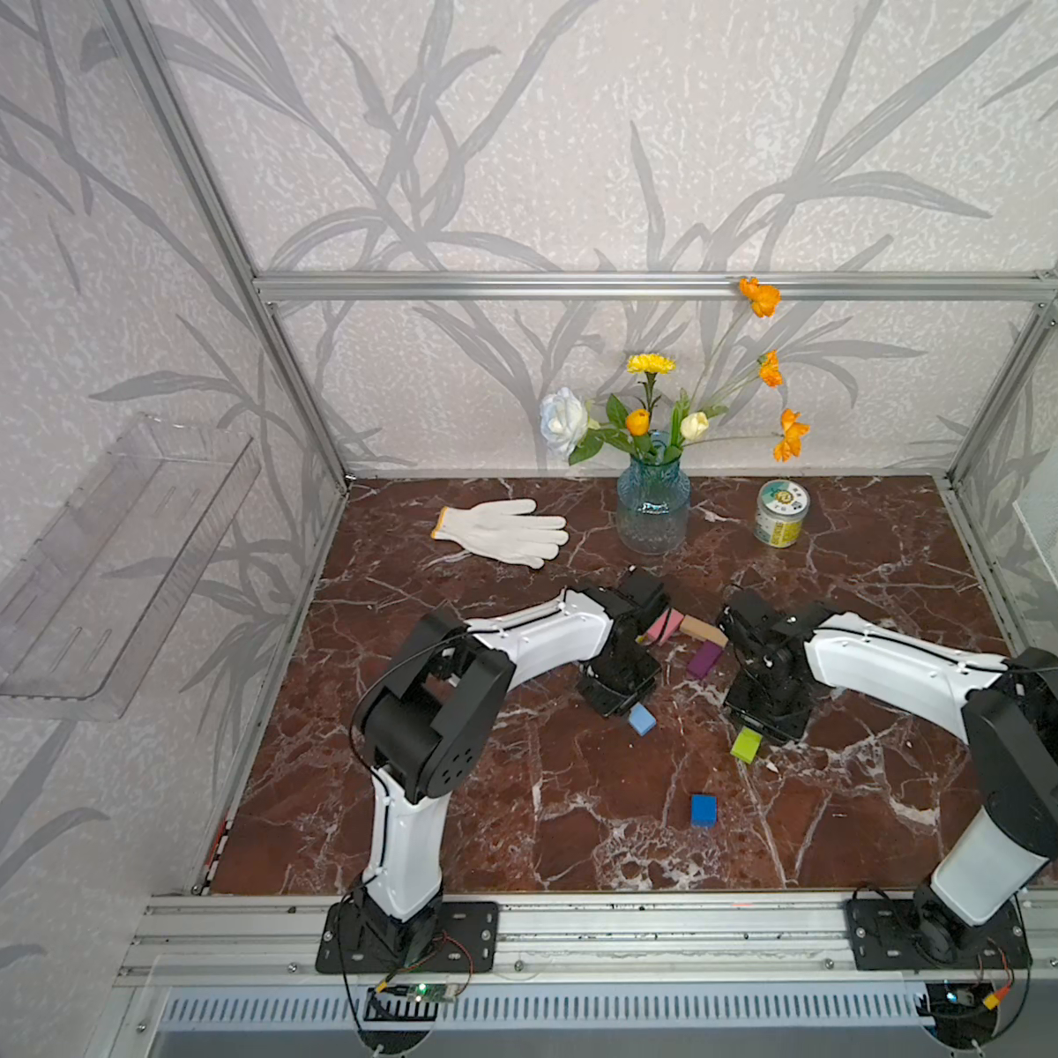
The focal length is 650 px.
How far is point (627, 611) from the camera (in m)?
0.71
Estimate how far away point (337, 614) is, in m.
1.04
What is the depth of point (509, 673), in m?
0.52
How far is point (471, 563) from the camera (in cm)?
110.3
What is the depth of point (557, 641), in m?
0.62
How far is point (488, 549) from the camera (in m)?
1.11
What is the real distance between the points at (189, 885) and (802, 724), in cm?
80.9
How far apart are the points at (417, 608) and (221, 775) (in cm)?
34.7
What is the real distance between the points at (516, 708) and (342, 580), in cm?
38.7
